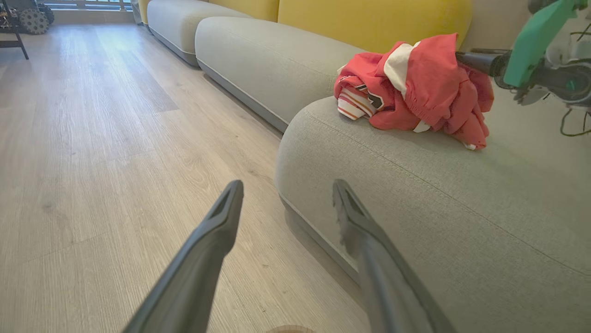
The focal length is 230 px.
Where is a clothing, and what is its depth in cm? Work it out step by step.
Location: (407, 88)
Edge pixels: (345, 65), (493, 98)
Span in the image = sqrt((493 - 345)**2 + (98 - 65)**2) = 152 px
Actual span ~ 23.9 cm
Depth = focal length * actual span / span in the image = 230 * 23.9 / 152 = 36.2 cm
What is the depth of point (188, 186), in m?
0.69
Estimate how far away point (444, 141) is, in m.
0.36
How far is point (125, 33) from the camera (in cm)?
213.5
